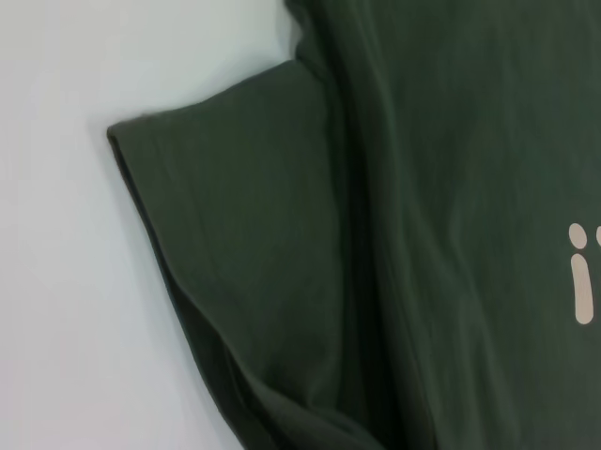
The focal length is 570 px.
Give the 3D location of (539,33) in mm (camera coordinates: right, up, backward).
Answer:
(133, 106, -314)

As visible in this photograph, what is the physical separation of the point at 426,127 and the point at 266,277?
0.106 metres

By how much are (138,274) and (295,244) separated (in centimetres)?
5.9

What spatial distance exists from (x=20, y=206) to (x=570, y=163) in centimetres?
25.9

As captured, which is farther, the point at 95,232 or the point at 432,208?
the point at 432,208

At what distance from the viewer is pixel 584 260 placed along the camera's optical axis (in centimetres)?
28.6

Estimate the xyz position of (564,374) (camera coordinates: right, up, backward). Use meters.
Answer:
(0.122, -0.066, -0.261)

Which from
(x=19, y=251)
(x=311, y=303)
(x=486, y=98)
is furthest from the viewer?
(x=486, y=98)

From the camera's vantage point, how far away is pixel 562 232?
28.4 centimetres

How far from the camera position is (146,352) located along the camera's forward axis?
0.595 feet

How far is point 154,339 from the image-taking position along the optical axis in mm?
184

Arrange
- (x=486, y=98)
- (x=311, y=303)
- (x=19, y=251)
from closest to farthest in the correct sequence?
1. (x=19, y=251)
2. (x=311, y=303)
3. (x=486, y=98)

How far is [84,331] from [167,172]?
0.058 m

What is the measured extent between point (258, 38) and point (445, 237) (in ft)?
0.369

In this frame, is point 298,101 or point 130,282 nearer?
point 130,282

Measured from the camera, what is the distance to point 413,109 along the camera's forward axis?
0.833 ft

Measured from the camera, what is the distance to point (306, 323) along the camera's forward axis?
209mm

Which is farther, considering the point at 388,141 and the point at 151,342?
the point at 388,141

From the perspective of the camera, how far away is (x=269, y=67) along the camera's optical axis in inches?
9.08

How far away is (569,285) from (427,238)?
9.2cm

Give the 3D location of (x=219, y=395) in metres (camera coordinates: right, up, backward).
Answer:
(-0.025, -0.055, -0.189)

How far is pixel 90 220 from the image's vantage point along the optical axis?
0.183 metres

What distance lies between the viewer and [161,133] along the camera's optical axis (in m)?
0.198
